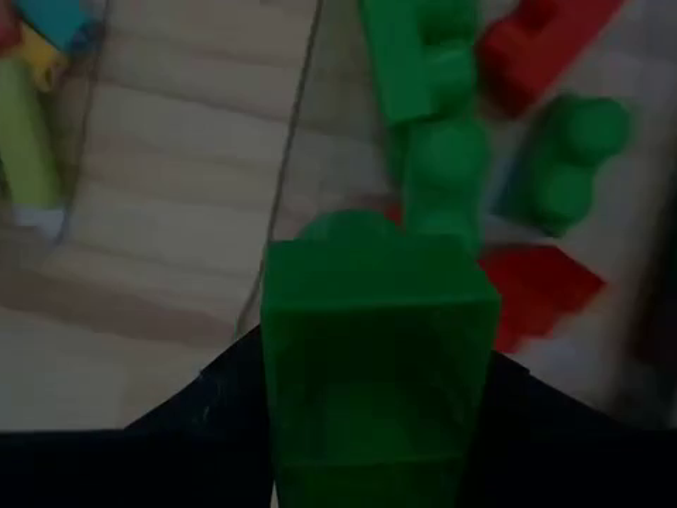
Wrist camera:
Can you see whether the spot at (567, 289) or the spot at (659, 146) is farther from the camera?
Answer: spot at (659, 146)
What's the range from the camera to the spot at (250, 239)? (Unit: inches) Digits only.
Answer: 10.1
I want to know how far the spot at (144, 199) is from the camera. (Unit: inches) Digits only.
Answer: 10.2
